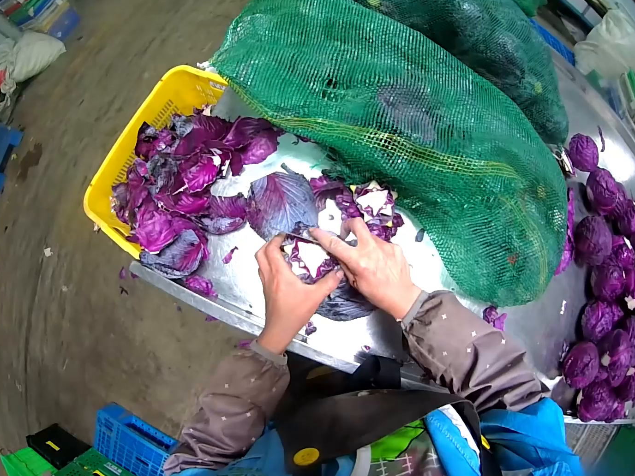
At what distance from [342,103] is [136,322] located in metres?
1.375

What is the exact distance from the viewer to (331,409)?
0.916ft

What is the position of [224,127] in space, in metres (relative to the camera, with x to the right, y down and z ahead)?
(-0.164, -0.203, 0.468)

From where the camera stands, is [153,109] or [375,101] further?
[153,109]

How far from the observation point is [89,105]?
1263mm

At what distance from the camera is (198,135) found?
491mm

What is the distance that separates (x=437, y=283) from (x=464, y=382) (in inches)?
8.80

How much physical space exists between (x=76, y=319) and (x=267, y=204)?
4.976 feet

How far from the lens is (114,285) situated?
1198mm

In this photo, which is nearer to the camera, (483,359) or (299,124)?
(483,359)

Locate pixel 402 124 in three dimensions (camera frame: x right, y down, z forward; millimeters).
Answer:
(125, -160, 369)

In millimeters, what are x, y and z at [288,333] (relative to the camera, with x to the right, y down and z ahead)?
(-33, 114, 322)

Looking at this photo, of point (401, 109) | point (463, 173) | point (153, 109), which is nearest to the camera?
point (463, 173)

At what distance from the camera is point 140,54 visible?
1330 millimetres

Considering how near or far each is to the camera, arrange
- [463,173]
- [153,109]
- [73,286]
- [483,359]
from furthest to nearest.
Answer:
[73,286] → [153,109] → [463,173] → [483,359]

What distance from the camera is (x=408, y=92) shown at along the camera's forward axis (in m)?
0.381

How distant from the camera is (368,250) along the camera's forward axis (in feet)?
1.101

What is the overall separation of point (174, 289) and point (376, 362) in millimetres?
345

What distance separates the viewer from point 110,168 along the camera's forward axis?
71.0cm

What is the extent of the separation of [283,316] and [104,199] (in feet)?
2.704

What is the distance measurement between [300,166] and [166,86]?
0.653 metres

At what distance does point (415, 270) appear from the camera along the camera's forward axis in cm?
46.9

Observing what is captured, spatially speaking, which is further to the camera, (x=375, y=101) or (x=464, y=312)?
(x=375, y=101)
